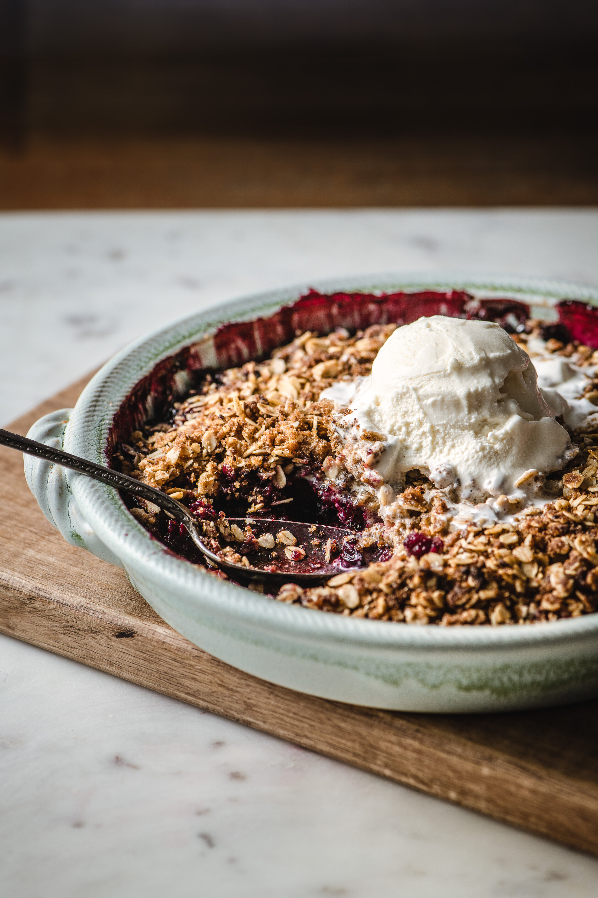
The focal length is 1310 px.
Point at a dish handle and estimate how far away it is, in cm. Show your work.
Location: (59, 488)
Edges: (36, 421), (109, 563)
Apparent span = √((109 - 36)² + (563 - 421)²) = 160 px
True span ≈ 5.2 cm
Distance from the camera = focal length · true span / apparent span = 1310 · 5.2 / 160 = 42.6 cm
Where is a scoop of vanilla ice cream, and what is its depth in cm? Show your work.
Location: (458, 407)
Edges: (374, 364), (564, 459)
Apparent span = √((564 - 374)² + (459 - 364)²) = 212 px
True span ≈ 7.2 cm
Distance from the camera = focal length · true span / apparent span = 1310 · 7.2 / 212 = 44.5 cm
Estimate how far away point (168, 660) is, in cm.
41.9
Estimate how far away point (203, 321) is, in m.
0.527
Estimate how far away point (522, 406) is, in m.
0.455
